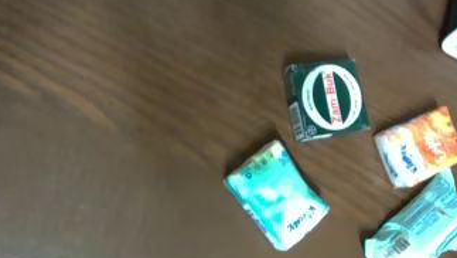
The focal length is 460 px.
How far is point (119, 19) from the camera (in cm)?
35.8
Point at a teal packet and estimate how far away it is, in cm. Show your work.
Position in the image: (269, 189)
Edges: (249, 158), (306, 233)
Size in the image = sqrt((306 - 249)^2 + (233 - 158)^2) = 94 px
Actual size ≈ 7.6 cm
Distance from the camera = focal length * actual size / size in the image = 460 * 7.6 / 94 = 37.2 cm
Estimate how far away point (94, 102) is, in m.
0.347
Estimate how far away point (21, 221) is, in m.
0.324
